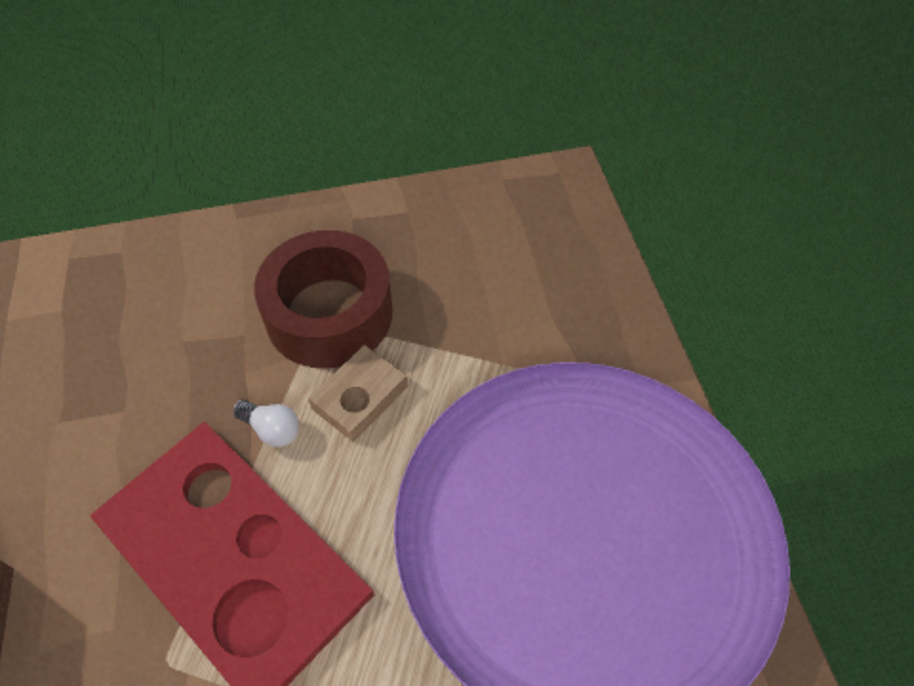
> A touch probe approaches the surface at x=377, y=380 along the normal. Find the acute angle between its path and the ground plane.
About 90°.
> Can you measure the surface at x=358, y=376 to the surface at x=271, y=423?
About 8.2 cm.
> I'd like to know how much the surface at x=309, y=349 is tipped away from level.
About 90°.
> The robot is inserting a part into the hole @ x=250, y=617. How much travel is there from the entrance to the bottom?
About 1.1 cm.
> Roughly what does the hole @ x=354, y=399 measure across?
About 2.4 cm.
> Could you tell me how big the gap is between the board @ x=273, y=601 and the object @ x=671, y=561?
About 2.2 cm.
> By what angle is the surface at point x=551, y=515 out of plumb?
About 90°.
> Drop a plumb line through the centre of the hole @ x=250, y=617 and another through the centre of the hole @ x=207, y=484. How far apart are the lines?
About 10.8 cm.
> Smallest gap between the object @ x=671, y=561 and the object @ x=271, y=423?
About 9.5 cm.
